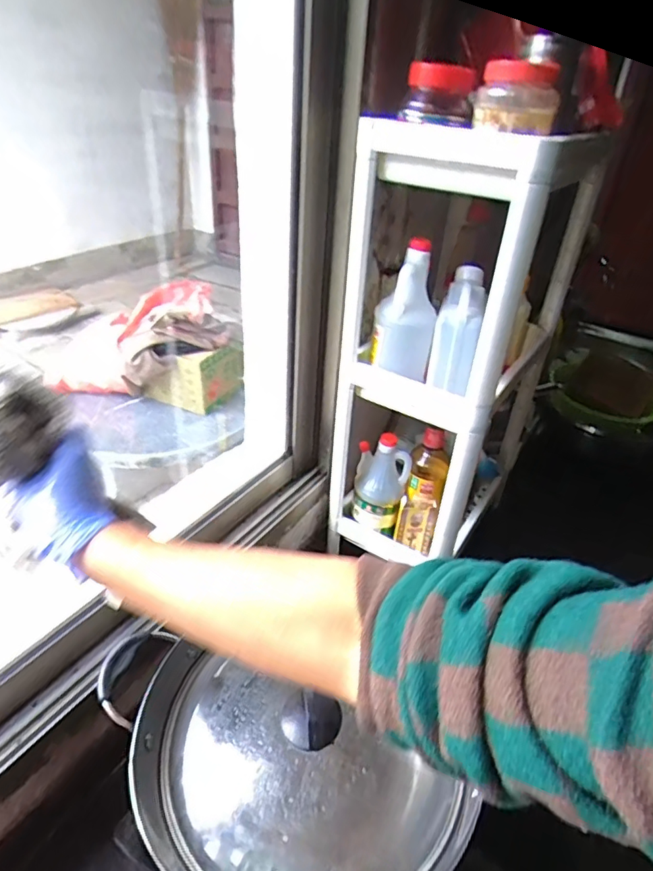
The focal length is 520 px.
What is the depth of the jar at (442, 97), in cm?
57.3
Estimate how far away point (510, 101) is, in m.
0.490
